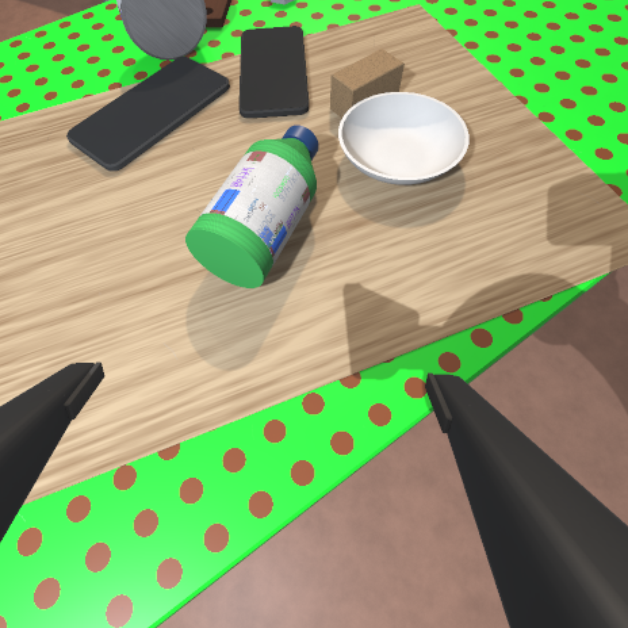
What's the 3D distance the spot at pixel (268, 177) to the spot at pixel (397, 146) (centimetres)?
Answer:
15.2
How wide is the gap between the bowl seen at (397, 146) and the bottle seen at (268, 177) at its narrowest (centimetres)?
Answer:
2.0
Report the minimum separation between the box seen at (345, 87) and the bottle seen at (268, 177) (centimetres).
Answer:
7.0
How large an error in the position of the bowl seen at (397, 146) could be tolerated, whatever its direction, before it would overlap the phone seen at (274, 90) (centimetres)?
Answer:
5.2
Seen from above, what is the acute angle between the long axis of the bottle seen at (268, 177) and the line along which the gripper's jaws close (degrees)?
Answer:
67
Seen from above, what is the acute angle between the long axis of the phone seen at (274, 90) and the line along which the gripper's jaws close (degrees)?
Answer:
86
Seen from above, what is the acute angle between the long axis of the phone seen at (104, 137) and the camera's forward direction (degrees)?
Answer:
39
